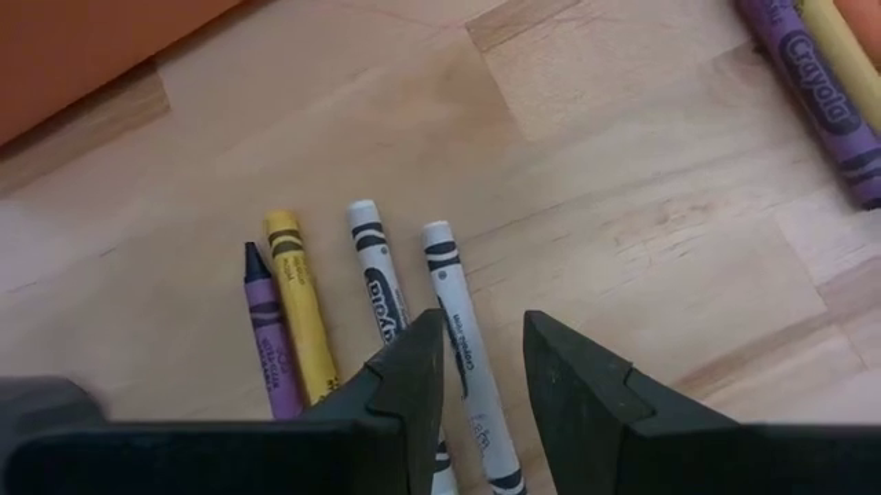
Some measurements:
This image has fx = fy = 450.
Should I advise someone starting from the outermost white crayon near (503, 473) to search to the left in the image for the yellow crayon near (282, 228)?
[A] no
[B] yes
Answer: [B]
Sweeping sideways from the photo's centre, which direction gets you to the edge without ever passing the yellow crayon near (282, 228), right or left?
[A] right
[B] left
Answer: [A]
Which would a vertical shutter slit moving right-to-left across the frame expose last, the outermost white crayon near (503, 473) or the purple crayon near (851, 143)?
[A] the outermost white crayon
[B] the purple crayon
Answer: [A]
